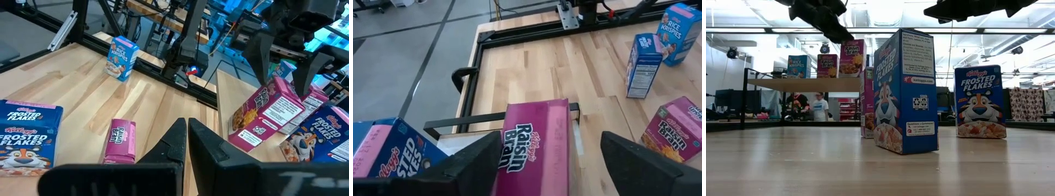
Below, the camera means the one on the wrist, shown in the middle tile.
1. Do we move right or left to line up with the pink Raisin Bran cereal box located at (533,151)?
That's left.
